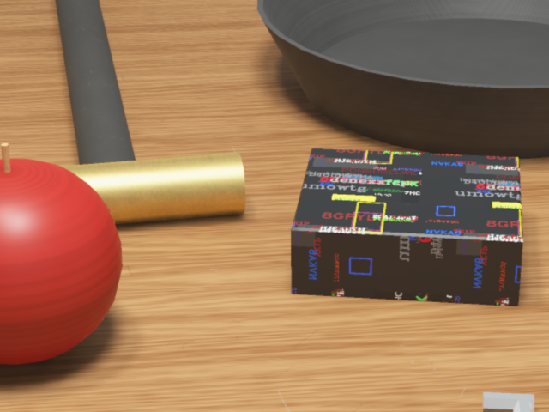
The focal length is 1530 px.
distance pixel (57, 309) and the box @ (408, 227)
a: 3.2 cm
b: 30.3 cm
c: 14.3 cm
d: 6.8 cm
c
In terms of depth, which comes first from the camera: pixel (80, 110) or pixel (527, 331)?
a: pixel (80, 110)
b: pixel (527, 331)
b
Is pixel (302, 54) or is the box @ (408, 227) the farther one from the camera?
a: pixel (302, 54)
b: the box @ (408, 227)
a
